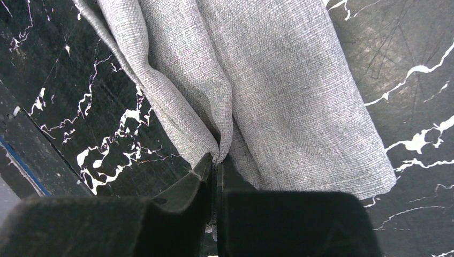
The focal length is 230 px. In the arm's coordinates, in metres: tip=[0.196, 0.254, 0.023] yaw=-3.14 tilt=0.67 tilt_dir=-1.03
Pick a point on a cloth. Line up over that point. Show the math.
Cloth: pixel (235, 64)
Spot straight below the gripper: (221, 151)
Error right in the picture ≈ 0.012 m
Error up in the picture ≈ 0.058 m
Picture right, in the arm's axes = (cos(yaw), sin(yaw)) = (cos(-3.14), sin(-3.14)) = (-1.000, -0.002)
Picture up, in the arm's axes = (-sin(yaw), cos(yaw)) = (0.002, -1.000)
Move = error right * picture right + error up * picture up = 0.012 * (-1.000, -0.002) + 0.058 * (0.002, -1.000) = (-0.012, -0.058) m
New position = tip + move = (0.196, 0.254) + (-0.012, -0.058) = (0.184, 0.196) m
Length of the move = sqrt((-0.012)^2 + (-0.058)^2) = 0.059 m
Lined up already (within 0.02 m)? 0.059 >= 0.02, so no
